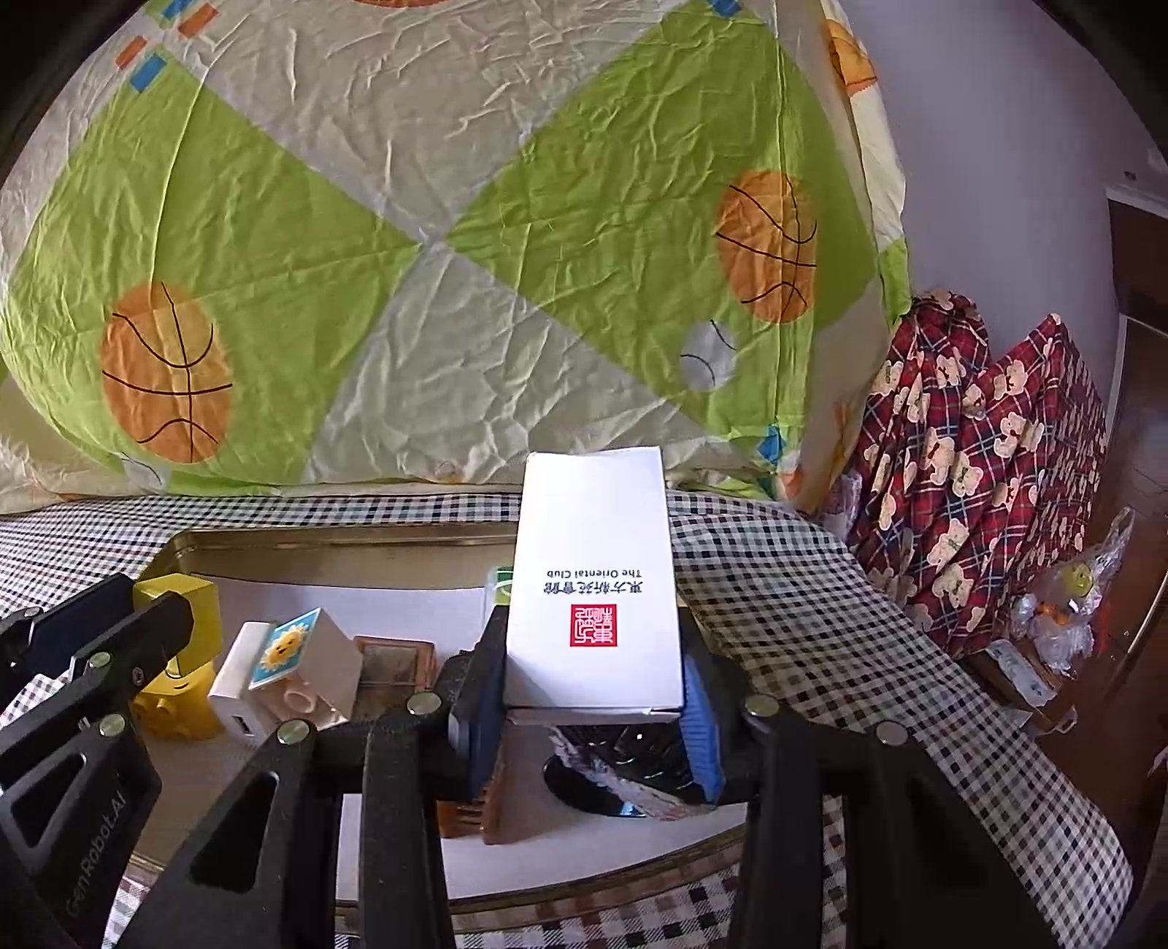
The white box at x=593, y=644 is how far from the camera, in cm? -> 9.9 cm.
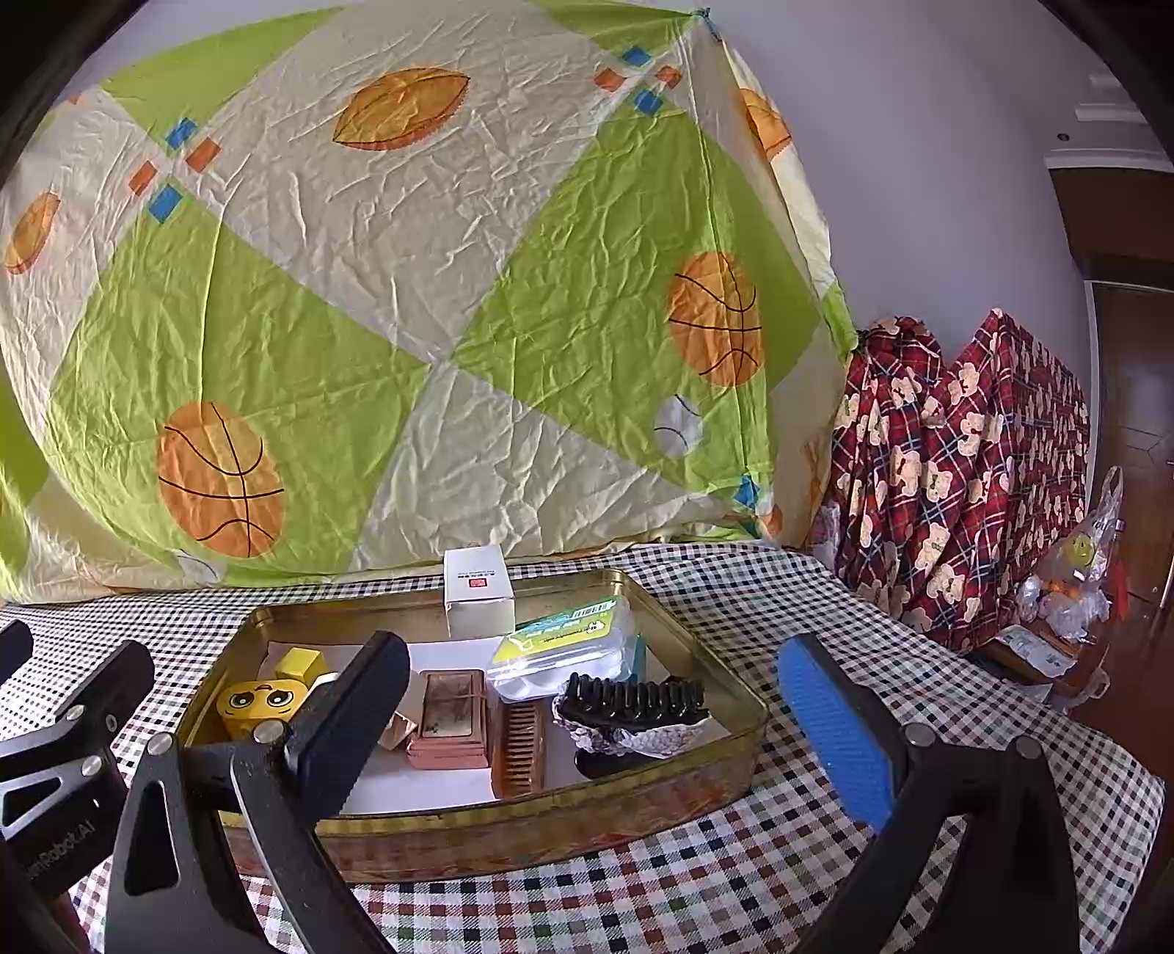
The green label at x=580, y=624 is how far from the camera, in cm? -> 23.6 cm.
